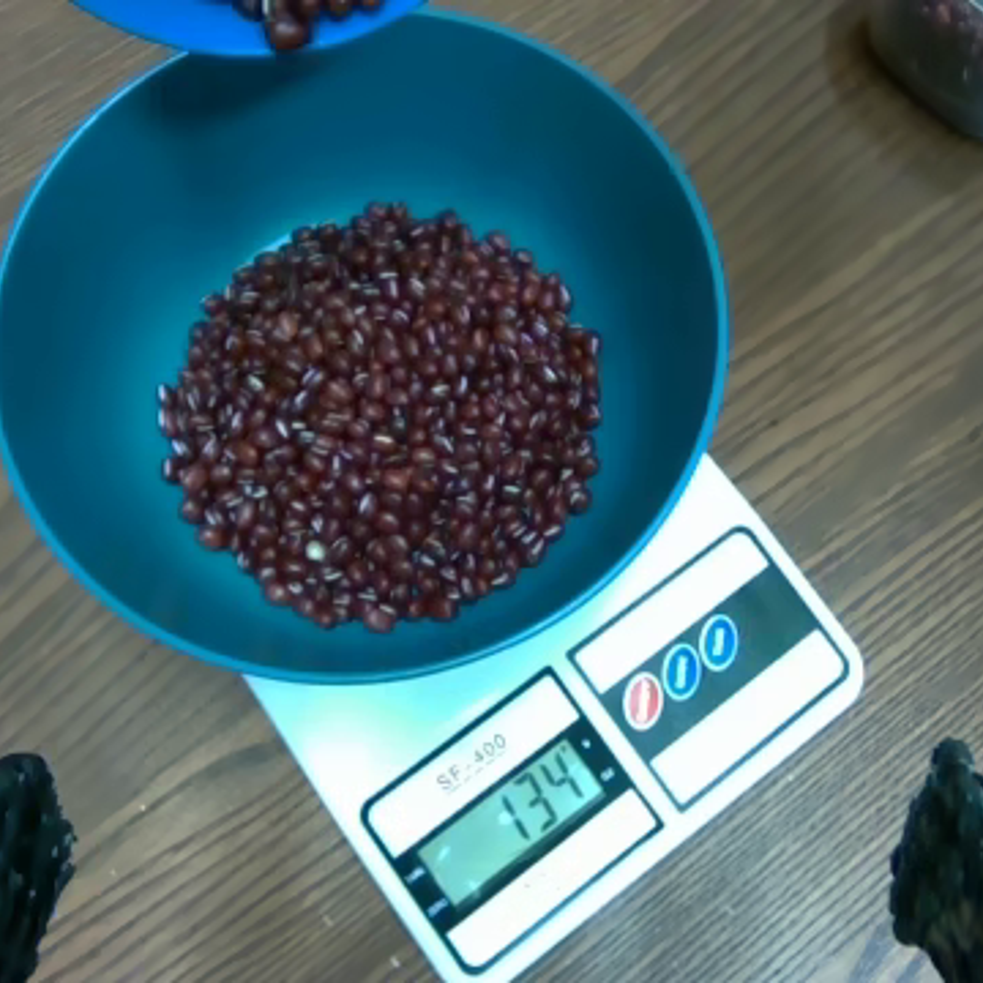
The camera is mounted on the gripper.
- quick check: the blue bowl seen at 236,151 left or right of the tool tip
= left
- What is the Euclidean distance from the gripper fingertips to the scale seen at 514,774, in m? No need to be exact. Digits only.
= 0.16
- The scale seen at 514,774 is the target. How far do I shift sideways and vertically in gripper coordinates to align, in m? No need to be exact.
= right 0.01, then down 0.11
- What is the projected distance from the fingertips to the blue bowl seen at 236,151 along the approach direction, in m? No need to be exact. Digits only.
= 0.19
